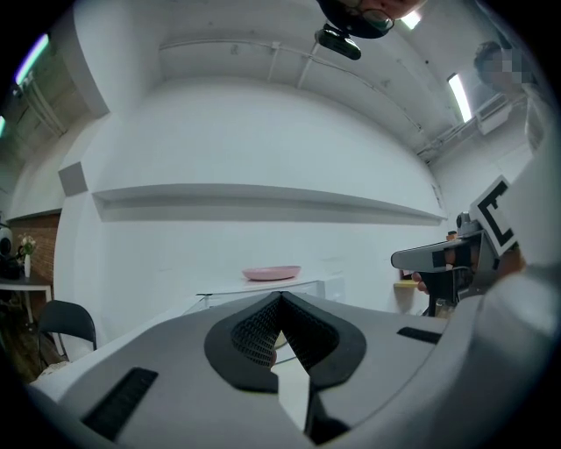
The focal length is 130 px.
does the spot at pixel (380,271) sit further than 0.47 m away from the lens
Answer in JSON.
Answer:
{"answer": true}
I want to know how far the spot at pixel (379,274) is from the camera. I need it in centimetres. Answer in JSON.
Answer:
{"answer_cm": 97.0}
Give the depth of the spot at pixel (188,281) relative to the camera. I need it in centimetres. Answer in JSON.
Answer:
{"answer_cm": 61.4}
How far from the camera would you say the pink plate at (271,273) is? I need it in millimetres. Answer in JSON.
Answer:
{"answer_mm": 421}
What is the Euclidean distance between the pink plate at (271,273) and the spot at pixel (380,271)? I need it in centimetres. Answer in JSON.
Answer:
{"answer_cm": 111.8}
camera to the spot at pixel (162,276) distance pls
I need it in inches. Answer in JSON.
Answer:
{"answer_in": 22.6}
